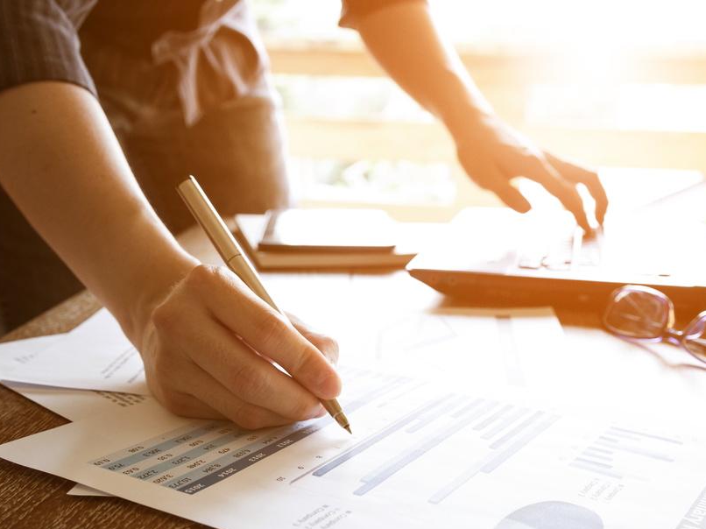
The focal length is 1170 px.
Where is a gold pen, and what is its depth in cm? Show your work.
Position in the image: (237, 260)
Opposite edges: (184, 181), (350, 432)
Size in the image = √((350 − 184)² + (432 − 181)²) = 301 px
Real size ≈ 14.8 cm
Distance from the camera = focal length × real size / size in the image = 1170 × 14.8 / 301 = 57.5 cm
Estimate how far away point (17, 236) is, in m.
0.855
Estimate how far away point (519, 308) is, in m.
0.704
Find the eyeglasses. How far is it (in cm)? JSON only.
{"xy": [699, 335], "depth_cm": 64.3}
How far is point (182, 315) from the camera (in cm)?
52.9
